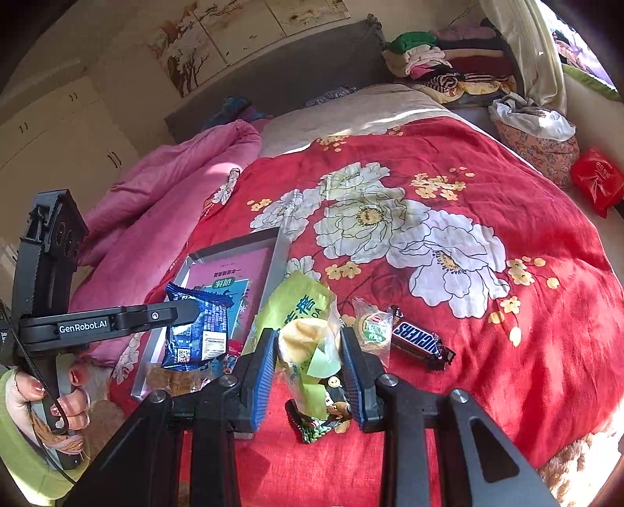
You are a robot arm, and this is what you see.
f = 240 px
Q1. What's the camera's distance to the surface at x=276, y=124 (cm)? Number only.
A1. 135.2

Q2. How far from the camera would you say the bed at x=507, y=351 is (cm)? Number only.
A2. 14.4

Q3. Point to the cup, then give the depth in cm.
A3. No cup in this image.

